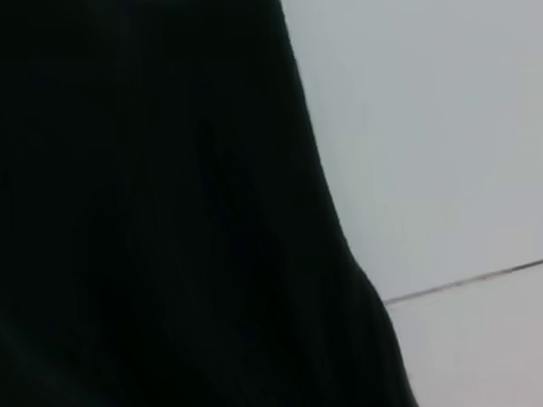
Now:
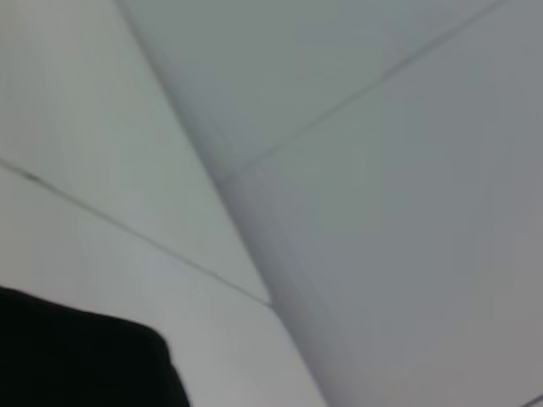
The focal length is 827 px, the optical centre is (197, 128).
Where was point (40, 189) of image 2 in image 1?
out of view
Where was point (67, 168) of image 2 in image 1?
out of view
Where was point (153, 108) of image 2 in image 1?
out of view
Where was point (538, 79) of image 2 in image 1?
out of view
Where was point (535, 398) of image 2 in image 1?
out of view
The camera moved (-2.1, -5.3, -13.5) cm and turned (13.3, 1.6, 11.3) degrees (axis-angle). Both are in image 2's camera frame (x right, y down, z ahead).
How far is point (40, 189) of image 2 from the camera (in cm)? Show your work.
Match in image 1: out of view, so can't triangulate
Estimated depth ≈ 49.4 cm
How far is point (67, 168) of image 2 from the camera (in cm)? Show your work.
Match in image 1: out of view, so can't triangulate
Estimated depth ≈ 55.8 cm
